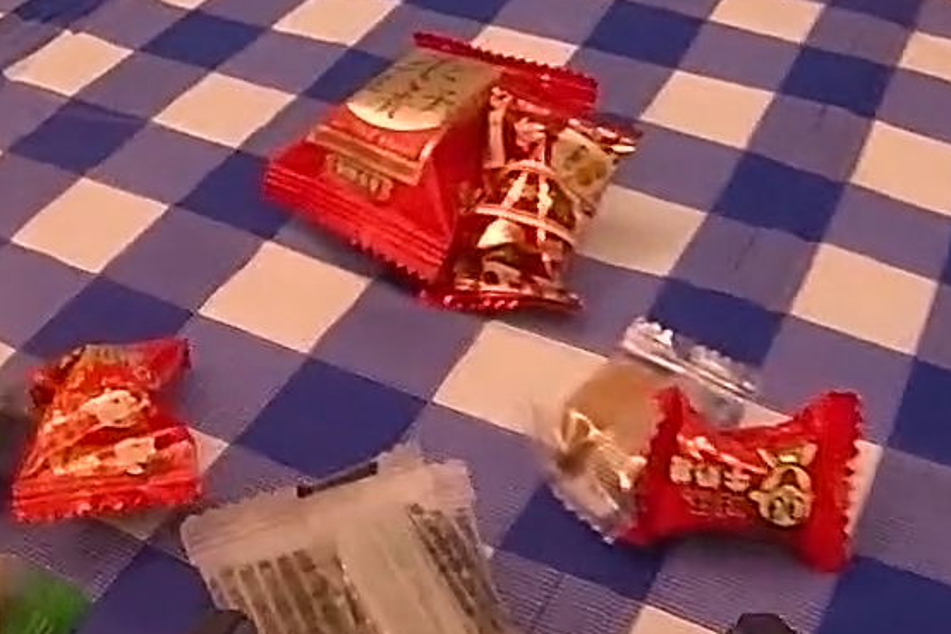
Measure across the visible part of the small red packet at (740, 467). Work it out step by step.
True span ≈ 3.5 cm
Endpoints: (648, 453), (850, 484)
Span in the image = sqrt((850 - 648)^2 + (484 - 453)^2) = 204 px
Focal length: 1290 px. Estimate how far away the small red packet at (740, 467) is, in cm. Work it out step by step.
Distance from the camera = focal length * true span / span in the image = 1290 * 3.5 / 204 = 22.1 cm
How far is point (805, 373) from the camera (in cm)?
25.1
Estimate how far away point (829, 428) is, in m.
0.212
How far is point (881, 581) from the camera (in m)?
0.213
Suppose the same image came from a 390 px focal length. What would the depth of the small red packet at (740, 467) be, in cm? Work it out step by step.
Distance from the camera = focal length * true span / span in the image = 390 * 3.5 / 204 = 6.7 cm
